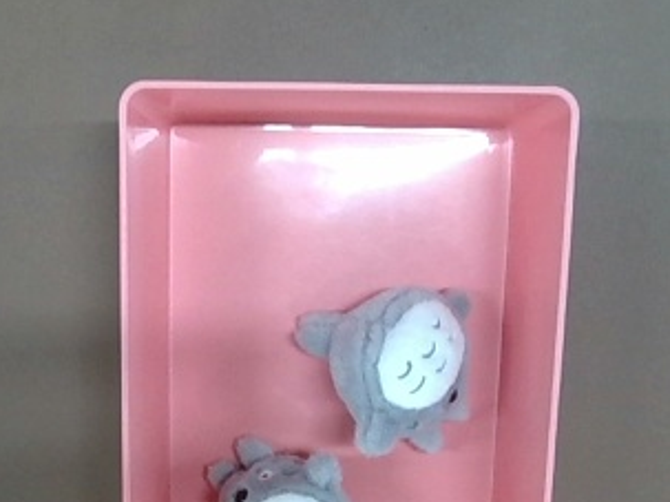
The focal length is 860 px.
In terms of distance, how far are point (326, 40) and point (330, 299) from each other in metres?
0.163

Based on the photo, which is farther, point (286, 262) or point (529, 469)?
point (286, 262)

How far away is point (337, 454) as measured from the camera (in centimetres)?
56.9

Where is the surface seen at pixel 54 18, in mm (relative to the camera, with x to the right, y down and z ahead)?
(-178, -146, 547)

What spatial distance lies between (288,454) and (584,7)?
1.117 ft

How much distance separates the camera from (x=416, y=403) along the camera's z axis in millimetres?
498

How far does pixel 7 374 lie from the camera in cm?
55.9

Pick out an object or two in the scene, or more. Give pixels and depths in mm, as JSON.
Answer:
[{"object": "pink bin", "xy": [142, 363], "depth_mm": 496}]

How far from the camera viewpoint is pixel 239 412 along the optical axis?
566 mm

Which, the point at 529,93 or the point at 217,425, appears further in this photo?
the point at 217,425

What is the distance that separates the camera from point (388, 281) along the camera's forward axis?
56.3cm

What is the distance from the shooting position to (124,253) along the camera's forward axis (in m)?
0.461

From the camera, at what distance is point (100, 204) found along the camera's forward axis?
0.555m

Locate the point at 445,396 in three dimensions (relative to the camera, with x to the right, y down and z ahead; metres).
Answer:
(0.065, 0.088, 0.511)

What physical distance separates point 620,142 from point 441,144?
0.113 m

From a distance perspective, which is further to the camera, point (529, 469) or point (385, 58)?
point (385, 58)

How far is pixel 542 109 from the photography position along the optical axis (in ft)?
1.609

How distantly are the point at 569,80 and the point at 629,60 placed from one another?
0.038m
